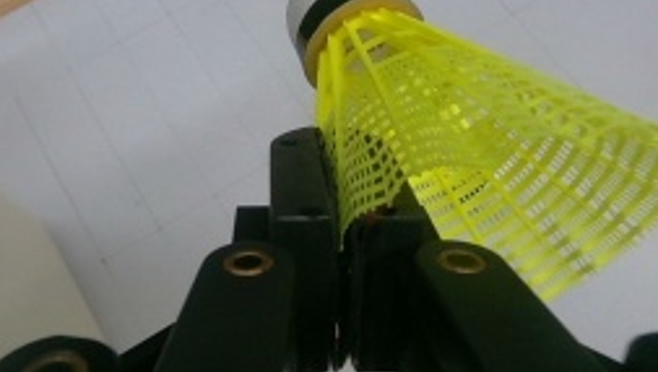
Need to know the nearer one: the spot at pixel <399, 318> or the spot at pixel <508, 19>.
The spot at pixel <399, 318>.
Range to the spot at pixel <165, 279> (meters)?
0.25 metres.
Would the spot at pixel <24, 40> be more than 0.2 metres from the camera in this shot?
Yep.
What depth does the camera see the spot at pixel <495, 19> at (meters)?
0.30 metres.
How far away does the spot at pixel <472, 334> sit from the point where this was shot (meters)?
0.07 metres.
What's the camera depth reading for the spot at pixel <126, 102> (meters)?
0.28 metres.
